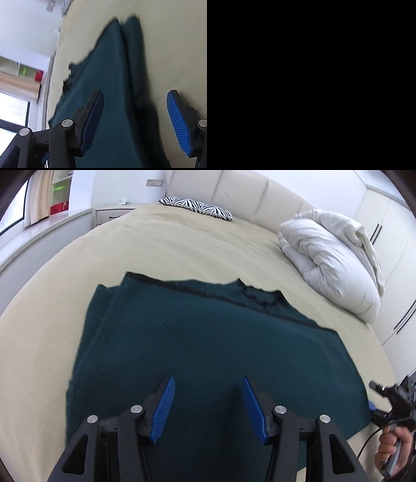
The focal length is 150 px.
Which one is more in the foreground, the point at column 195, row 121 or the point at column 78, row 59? point at column 195, row 121
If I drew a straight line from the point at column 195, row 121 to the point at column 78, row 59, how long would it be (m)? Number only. 0.388
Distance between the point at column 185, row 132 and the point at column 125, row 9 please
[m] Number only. 0.220
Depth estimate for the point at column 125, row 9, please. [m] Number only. 0.230
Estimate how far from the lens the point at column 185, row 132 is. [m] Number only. 0.070
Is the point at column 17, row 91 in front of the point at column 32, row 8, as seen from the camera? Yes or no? no
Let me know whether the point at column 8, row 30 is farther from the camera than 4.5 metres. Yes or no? no
